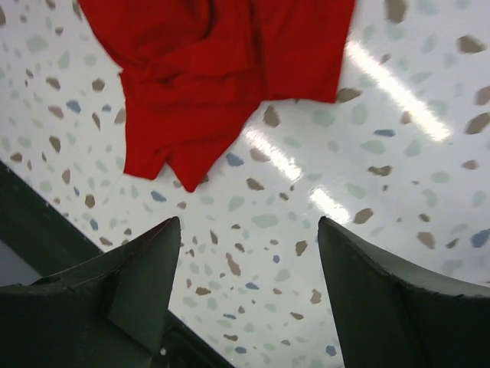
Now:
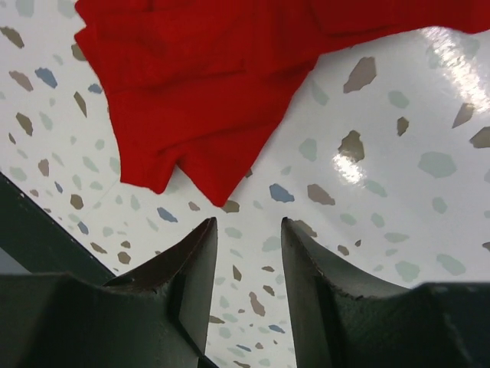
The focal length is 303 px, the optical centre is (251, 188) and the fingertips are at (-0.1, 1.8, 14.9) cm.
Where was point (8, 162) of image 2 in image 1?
[38, 179]
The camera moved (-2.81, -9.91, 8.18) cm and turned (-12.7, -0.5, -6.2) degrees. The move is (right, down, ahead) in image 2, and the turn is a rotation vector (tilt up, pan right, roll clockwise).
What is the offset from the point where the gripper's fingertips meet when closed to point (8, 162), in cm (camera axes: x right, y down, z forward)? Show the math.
Same point in image 1: (38, 179)
Lens distortion: small
With the camera's turn undone = (38, 179) rotated by (12.7, 0.5, 6.2) degrees = (39, 87)
Parallax in y = 87 - 162 = -75 px
Pixels from centre = 87 - 188 = -101 px
Depth = (focal length · move down - pixels from centre · move ahead) / parallax = (303 · (-9.91) - (-101) · 8.18) / (-75) = (-3002.73 - (-826.18)) / (-75) = -2176.55 / (-75) = 29.0 cm
Right of the camera ≈ -23.7 cm
Down from the camera ≈ -2.5 cm
Offset = (right, down, depth) - fingertips = (-23.7, -2.5, 29.0) - (-0.1, 1.8, 14.9) = (-23.6, -4.3, 14.1) cm
Is that point where the fingertips would close? no
